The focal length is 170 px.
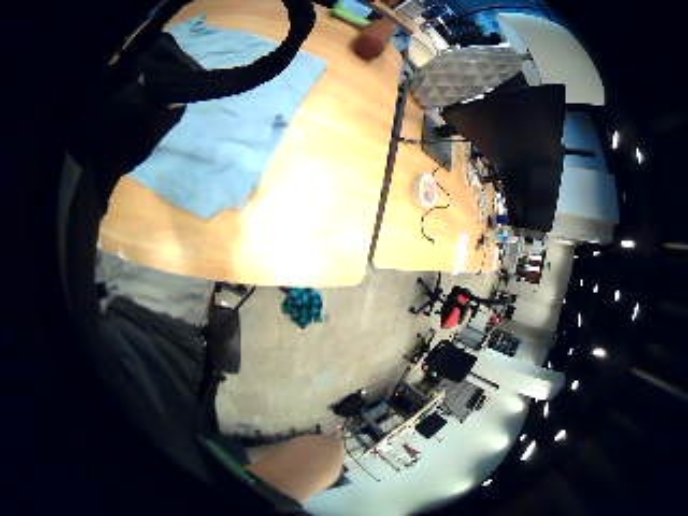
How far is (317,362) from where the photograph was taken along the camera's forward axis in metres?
1.237

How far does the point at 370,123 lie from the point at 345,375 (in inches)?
80.03

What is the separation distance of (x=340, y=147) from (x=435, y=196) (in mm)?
397

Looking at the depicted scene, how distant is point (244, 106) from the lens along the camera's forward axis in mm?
198

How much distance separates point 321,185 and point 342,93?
9.13 inches

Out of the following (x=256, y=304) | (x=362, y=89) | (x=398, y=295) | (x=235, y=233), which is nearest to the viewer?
(x=235, y=233)

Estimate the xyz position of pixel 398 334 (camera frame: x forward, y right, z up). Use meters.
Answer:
(1.738, 0.611, -1.181)

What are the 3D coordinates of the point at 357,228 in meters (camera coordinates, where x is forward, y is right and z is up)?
(0.373, 0.024, 0.014)

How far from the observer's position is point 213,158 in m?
0.193

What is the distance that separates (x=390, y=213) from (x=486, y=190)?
3.539 feet

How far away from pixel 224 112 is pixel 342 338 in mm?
1634

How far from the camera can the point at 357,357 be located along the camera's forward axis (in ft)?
4.793

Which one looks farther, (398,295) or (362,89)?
(398,295)

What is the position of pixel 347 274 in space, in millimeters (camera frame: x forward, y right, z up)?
(375, 0, -90)

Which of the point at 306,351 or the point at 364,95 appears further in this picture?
the point at 306,351

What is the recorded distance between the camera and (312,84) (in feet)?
0.867

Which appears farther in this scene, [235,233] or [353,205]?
[353,205]

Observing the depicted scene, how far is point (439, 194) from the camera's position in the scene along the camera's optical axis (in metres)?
0.618

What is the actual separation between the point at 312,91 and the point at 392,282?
161.6 cm

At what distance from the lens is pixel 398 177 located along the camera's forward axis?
485 millimetres

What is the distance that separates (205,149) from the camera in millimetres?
181

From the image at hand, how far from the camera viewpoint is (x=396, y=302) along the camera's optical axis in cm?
165.2

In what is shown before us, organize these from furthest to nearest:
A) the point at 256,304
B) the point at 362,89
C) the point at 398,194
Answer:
the point at 256,304
the point at 398,194
the point at 362,89
